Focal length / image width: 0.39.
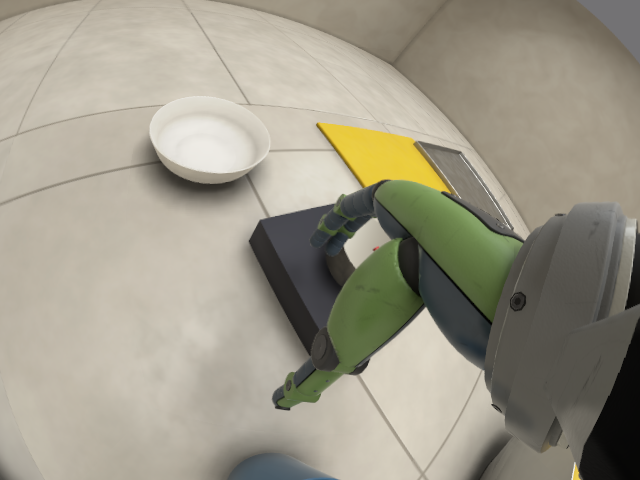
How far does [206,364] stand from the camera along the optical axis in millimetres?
210

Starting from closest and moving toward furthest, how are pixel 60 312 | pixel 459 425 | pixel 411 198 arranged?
1. pixel 411 198
2. pixel 60 312
3. pixel 459 425

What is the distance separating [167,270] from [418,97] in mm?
2703

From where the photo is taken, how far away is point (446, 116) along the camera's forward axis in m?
2.514

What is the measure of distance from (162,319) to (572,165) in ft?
10.665

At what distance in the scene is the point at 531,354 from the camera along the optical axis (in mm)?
29

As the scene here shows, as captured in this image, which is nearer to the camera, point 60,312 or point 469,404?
point 60,312

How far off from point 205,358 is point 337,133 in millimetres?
533

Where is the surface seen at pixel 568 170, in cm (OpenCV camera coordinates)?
(264.0, -73.8, 160.1)

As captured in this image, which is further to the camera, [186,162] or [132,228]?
[186,162]

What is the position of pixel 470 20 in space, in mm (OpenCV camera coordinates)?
(1841, -2685, 1762)

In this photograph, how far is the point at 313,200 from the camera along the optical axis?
1.338 feet

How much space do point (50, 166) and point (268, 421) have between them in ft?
1.439

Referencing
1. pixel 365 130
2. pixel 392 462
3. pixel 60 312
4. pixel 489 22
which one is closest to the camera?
pixel 60 312

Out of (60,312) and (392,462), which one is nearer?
(60,312)

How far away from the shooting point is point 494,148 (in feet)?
7.237

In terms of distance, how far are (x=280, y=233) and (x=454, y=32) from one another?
11.608 feet

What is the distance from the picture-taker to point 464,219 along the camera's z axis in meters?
0.067

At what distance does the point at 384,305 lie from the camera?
79mm

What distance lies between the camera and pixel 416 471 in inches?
9.21

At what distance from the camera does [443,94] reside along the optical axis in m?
2.437

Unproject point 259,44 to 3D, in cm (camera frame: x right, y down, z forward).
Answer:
(-28.2, -91.3, 88.0)

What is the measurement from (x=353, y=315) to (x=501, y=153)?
3.082 metres
